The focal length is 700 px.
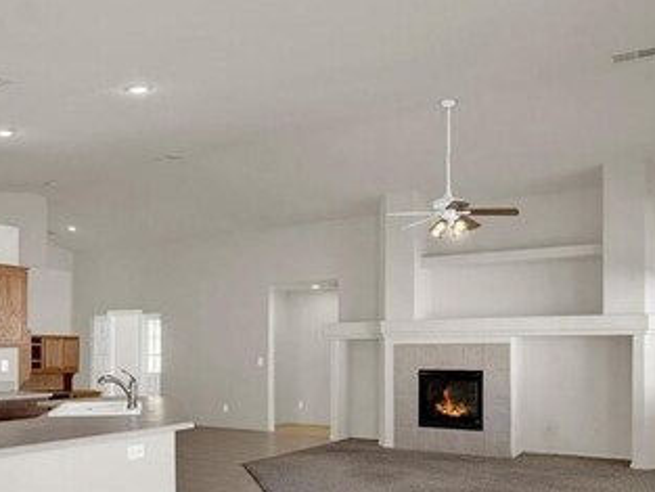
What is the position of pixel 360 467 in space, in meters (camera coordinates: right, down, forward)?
(0.35, 2.35, 7.23)

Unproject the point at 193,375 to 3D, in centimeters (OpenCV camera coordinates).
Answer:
(-218, 211, 1110)

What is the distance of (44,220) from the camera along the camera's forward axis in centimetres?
950

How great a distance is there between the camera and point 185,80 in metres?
5.06

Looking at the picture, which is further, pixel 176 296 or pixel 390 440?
pixel 176 296

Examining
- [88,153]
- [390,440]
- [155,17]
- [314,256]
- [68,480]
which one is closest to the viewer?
[68,480]

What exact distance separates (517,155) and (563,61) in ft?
8.22

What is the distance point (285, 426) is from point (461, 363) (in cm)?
375

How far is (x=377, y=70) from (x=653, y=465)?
5.13 m

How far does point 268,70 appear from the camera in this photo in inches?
196

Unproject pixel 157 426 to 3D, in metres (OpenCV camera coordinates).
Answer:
(-0.92, 0.97, 3.66)

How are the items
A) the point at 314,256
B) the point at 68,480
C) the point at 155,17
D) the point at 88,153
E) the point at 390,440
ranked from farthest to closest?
the point at 314,256
the point at 390,440
the point at 88,153
the point at 155,17
the point at 68,480

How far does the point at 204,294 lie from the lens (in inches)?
440

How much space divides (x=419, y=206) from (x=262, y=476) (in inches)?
159

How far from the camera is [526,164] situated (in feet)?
25.7

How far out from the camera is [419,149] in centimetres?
780

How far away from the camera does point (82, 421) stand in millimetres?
3763

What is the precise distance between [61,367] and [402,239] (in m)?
4.91

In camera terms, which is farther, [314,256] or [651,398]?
[314,256]

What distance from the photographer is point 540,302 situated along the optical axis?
8.54 m

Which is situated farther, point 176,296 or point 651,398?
point 176,296

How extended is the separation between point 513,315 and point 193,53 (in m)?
5.56

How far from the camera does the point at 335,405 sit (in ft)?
31.0
